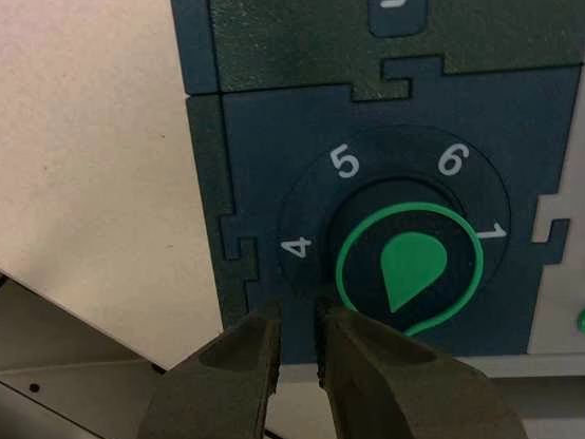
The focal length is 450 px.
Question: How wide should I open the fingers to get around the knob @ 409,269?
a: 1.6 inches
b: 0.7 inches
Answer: a: 1.6 inches

